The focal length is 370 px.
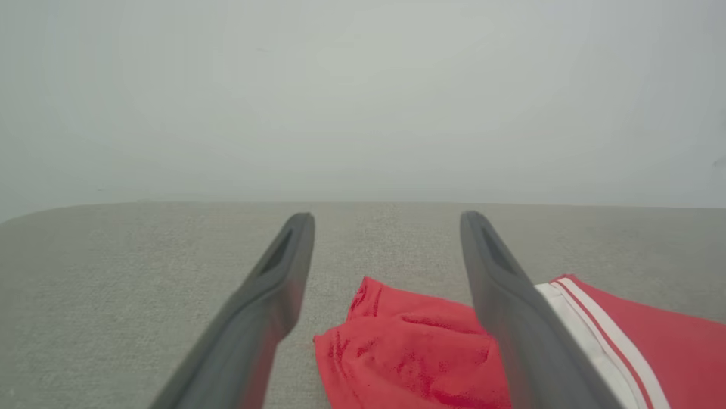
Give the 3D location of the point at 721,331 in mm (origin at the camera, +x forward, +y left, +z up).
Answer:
(260, -286, -103)

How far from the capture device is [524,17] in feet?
1.69

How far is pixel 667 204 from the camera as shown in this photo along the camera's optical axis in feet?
2.21

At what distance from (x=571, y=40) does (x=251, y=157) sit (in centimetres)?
53.4

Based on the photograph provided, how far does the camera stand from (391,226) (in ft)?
1.36

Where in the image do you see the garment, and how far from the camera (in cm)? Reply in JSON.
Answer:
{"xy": [410, 368], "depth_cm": 23.1}

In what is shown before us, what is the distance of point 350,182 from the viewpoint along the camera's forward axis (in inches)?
24.86

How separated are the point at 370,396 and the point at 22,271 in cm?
34.2

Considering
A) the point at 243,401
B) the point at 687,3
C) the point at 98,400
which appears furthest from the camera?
the point at 687,3

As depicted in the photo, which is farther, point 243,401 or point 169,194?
point 169,194

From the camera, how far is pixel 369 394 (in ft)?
0.67

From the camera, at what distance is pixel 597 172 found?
63.6cm

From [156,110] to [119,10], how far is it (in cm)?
13.8

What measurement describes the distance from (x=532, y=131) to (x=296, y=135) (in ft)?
1.28

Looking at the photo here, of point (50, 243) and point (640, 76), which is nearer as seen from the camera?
point (50, 243)

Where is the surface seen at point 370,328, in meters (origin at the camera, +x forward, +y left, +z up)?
(0.246, -0.005, -0.082)

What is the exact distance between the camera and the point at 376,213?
0.45 m

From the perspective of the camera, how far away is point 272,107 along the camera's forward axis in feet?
1.87
